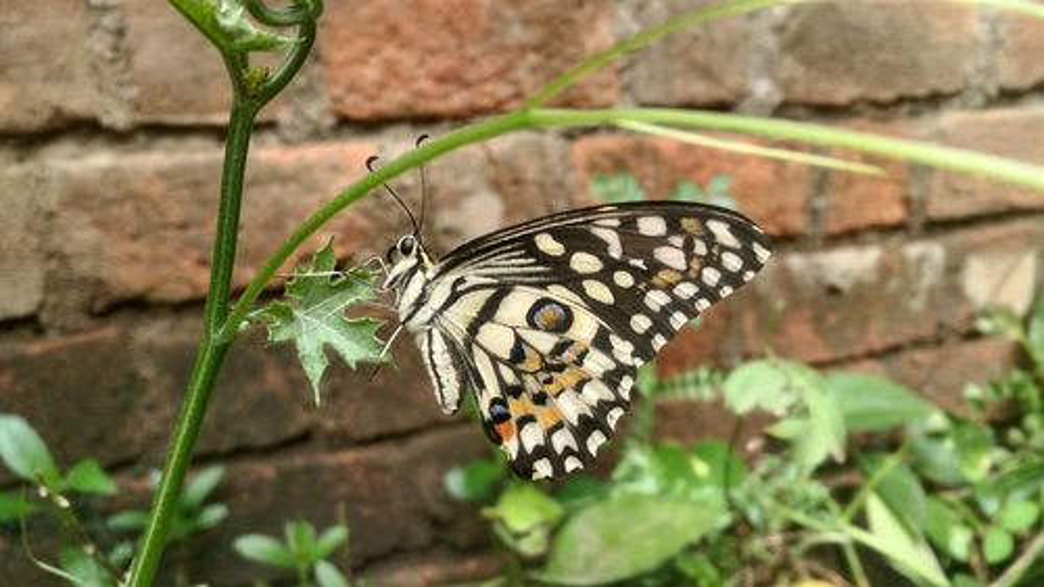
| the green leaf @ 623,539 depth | 14.3 inches |
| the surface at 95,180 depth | 13.1 inches |
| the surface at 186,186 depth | 13.5 inches |
